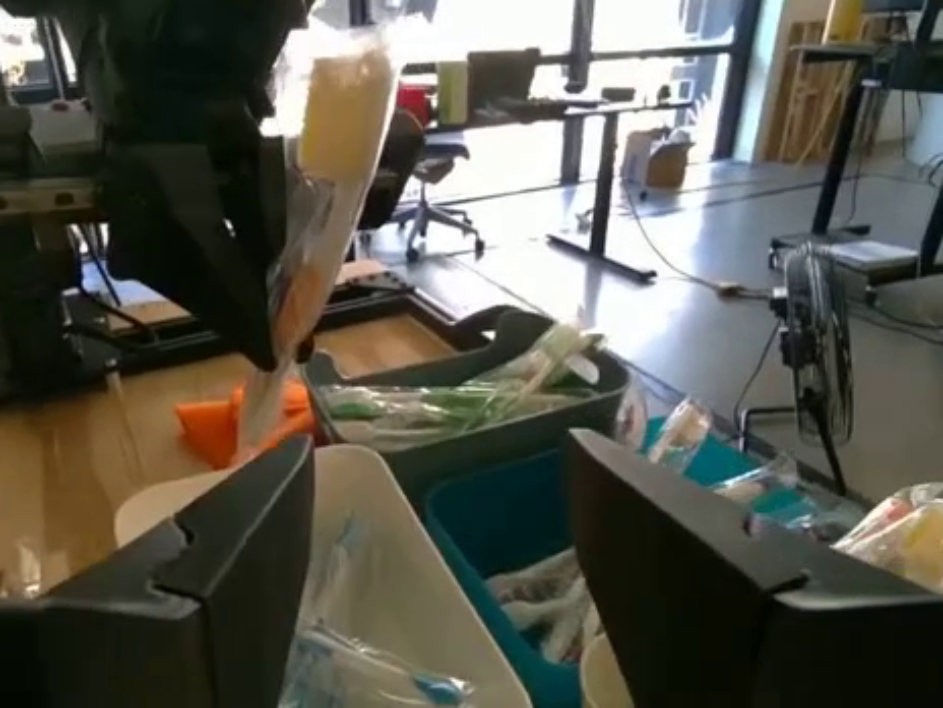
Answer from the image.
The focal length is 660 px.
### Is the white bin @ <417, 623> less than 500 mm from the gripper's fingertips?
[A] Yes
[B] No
A

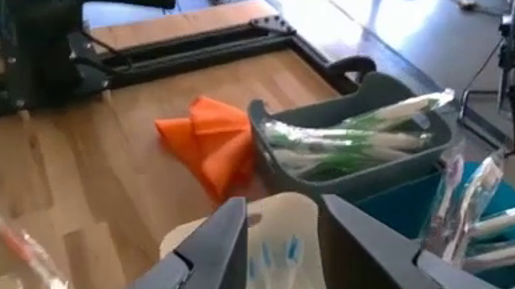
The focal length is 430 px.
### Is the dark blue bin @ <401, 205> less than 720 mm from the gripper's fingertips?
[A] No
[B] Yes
B

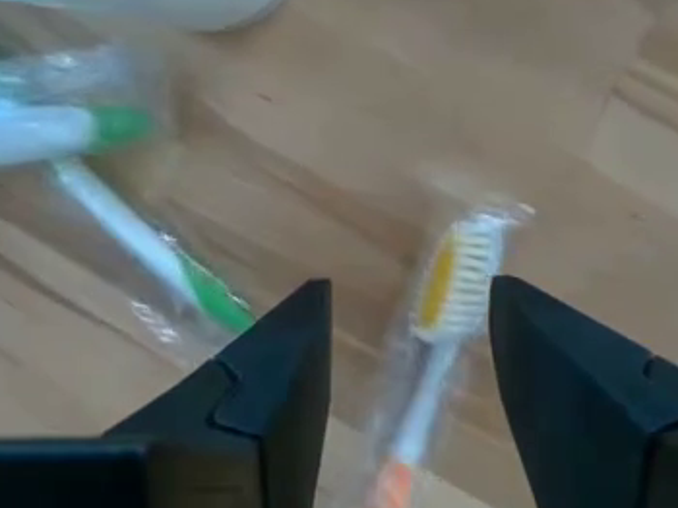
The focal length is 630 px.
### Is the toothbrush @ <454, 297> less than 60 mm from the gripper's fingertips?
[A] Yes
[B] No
A

